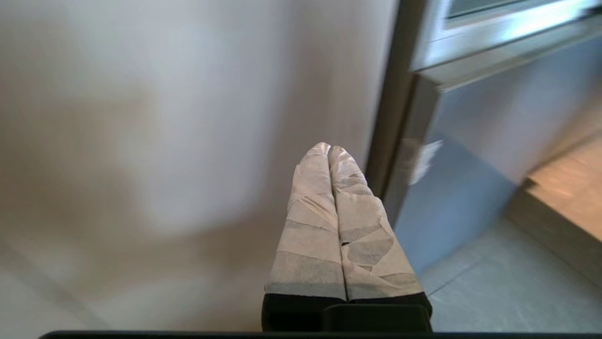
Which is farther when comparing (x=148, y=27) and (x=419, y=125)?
(x=419, y=125)

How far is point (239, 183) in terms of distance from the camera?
0.460m

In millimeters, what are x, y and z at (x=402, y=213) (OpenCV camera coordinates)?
(212, 84, 640)

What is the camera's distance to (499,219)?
4.111 ft

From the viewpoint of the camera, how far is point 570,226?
4.049ft

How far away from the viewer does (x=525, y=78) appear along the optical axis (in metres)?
0.540

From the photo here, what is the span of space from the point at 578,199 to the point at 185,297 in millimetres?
1614

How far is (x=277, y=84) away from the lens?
38.3 centimetres

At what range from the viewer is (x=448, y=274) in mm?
1089

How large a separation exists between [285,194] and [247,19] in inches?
11.63

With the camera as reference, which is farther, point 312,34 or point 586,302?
point 586,302

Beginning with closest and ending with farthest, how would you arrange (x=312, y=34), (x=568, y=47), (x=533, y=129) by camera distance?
(x=312, y=34) < (x=568, y=47) < (x=533, y=129)

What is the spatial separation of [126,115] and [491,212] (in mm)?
1150

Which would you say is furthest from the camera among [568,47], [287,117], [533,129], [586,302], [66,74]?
[586,302]

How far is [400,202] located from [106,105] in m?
0.510

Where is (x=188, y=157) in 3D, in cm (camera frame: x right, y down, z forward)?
(-13.9, -2.0, 38.3)

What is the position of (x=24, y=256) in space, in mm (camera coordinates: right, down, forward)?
(-316, 96, 353)

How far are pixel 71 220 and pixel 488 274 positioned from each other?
4.033 ft

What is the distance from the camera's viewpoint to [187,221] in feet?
1.481

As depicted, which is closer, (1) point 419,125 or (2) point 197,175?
(2) point 197,175

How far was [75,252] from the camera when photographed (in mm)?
385

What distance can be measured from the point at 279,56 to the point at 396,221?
17.24 inches

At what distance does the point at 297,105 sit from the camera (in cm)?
42.2
